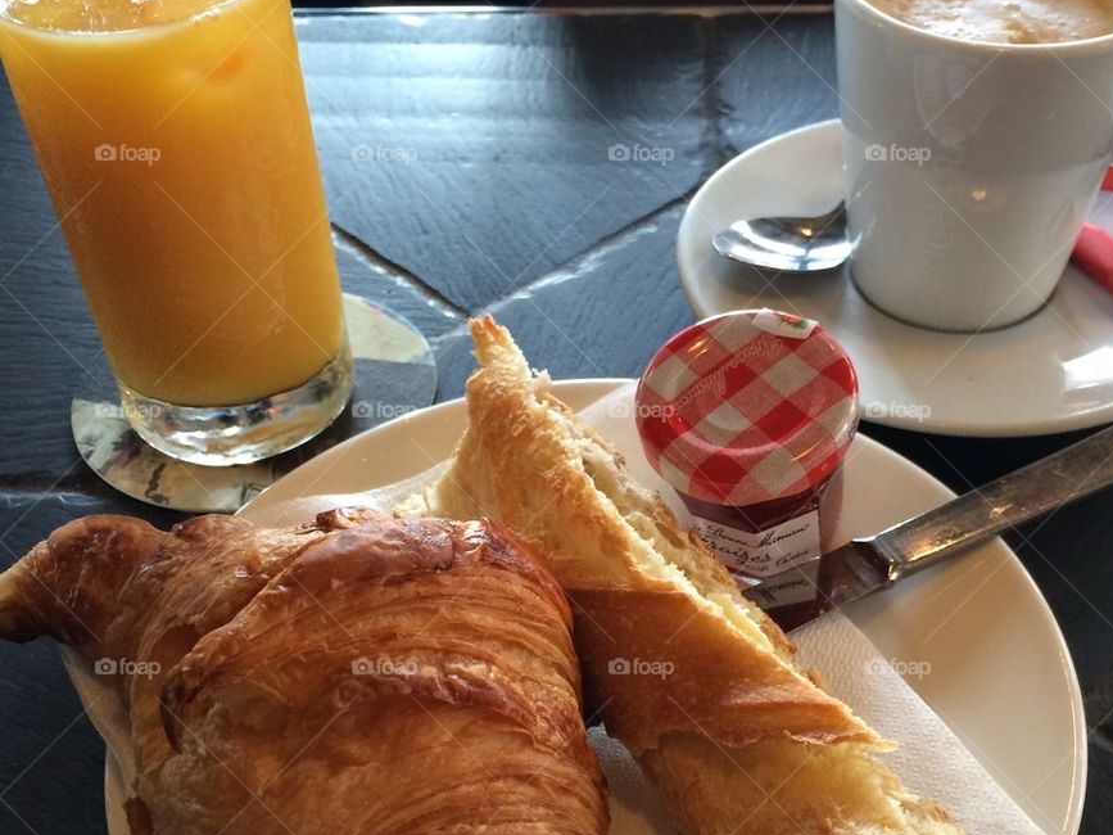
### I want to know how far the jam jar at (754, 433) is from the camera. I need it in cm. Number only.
36.9

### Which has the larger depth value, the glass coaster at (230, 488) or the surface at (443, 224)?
surface at (443, 224)

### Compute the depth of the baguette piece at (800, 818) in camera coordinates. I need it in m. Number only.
0.309

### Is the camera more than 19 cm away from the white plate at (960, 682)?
Yep.

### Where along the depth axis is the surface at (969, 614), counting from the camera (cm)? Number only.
35.5

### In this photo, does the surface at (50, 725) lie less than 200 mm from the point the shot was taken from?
Nope.

